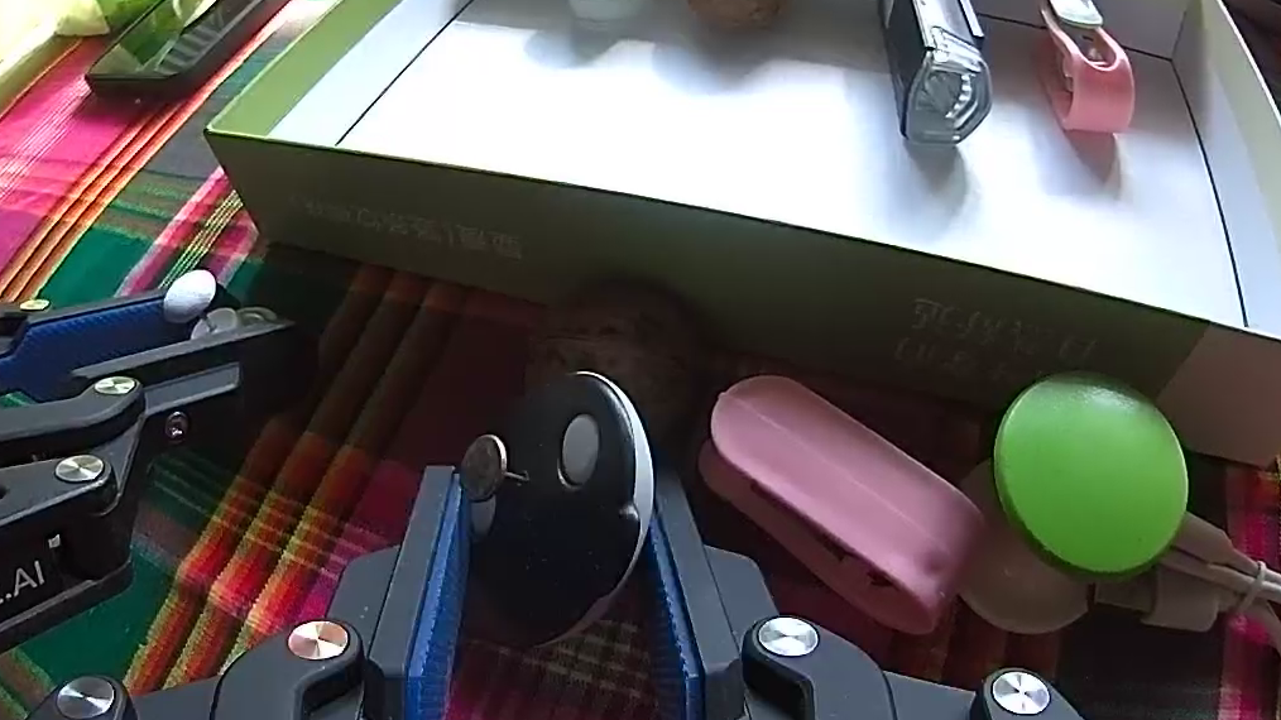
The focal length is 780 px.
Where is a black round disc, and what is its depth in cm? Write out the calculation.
Location: (567, 509)
Edges: (549, 380), (572, 629)
Size in pixels = sqrt((572 - 549)^2 + (629 - 380)^2) = 250 px
True size: about 3.7 cm
Distance from the camera = focal length * true size / size in pixels = 780 * 3.7 / 250 = 11.5 cm
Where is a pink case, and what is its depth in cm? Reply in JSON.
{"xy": [838, 497], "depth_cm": 10.3}
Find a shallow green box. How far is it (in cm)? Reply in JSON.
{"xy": [800, 318], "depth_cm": 13.1}
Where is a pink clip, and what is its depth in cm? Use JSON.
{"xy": [1084, 62], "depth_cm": 15.3}
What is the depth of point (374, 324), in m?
0.171
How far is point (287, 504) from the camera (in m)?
0.145
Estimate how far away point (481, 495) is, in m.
0.116
